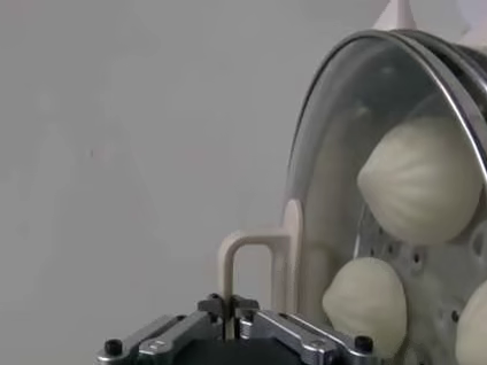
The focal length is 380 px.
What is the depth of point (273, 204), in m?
0.531
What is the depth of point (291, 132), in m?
0.535
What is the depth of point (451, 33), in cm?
44.8
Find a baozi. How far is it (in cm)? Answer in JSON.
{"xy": [418, 179], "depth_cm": 20.9}
